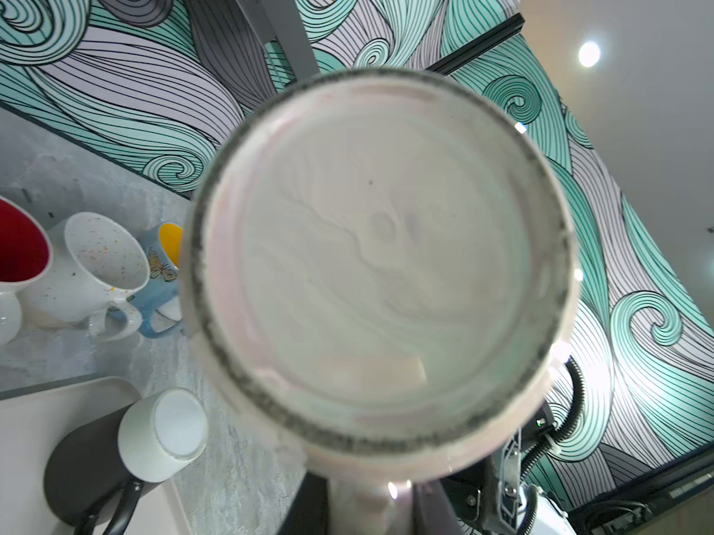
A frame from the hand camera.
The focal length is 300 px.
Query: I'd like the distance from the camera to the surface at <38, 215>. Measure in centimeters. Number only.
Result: 38.8
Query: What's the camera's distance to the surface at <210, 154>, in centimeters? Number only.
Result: 71.2
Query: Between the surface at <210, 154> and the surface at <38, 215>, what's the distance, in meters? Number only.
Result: 0.375
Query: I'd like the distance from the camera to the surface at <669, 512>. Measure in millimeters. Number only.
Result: 479
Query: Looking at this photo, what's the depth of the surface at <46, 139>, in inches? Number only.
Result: 18.0
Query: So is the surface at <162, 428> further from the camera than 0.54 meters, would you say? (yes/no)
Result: no
